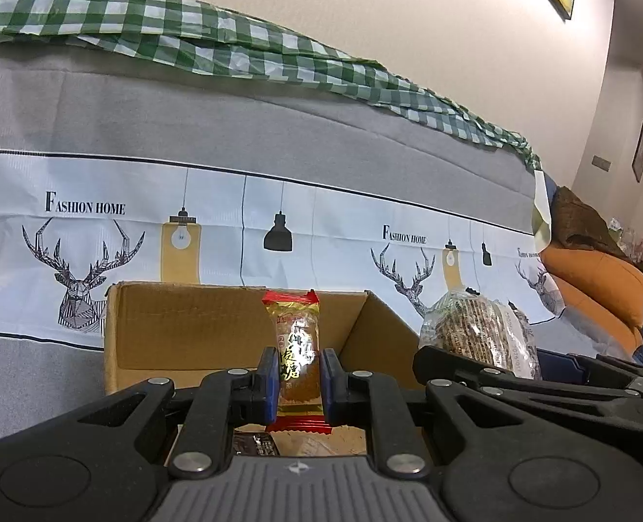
Query: From where this photo was taken, how far away is the spot at (x=530, y=143)? [cm] Roughly is fine. Just the number.
Result: 126
Query: Guess how far the spot at (x=287, y=190) is from the lens. [cm] Roughly is fine. Just the number.
Result: 61
Query: What distance is the spot at (x=299, y=410) from the camera at? [cm] Roughly is fine. Just the number.
Result: 13
Query: Given 8.8 centimeters, is the spot at (x=132, y=445) nearer the camera than that? Answer yes or no.
Result: yes
Query: More than 96 centimeters between the camera and the spot at (x=133, y=17)? Answer yes or no.
Result: no
Query: Out of the spot at (x=517, y=351) and the spot at (x=591, y=238), which one is the farther away?
Result: spot at (x=591, y=238)
